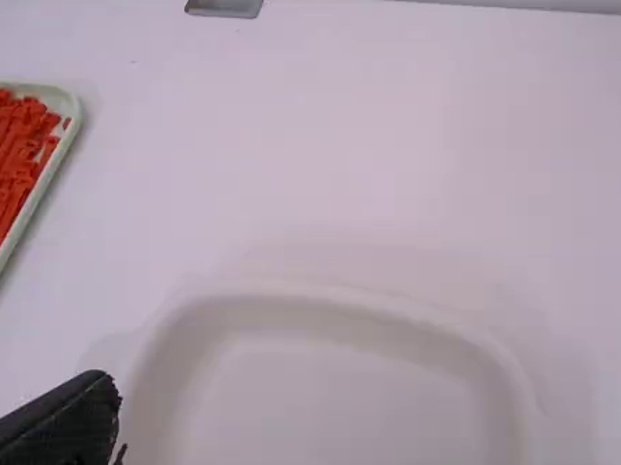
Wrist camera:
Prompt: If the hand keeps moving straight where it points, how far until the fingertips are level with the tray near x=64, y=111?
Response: 12.1 in

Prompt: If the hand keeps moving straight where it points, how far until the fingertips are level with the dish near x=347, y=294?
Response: 6.1 in

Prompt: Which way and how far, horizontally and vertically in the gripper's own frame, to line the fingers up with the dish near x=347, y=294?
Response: 0.6 in left, then 3.5 in down

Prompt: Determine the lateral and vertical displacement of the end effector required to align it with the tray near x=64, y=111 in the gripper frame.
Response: 8.9 in left, then 1.5 in down

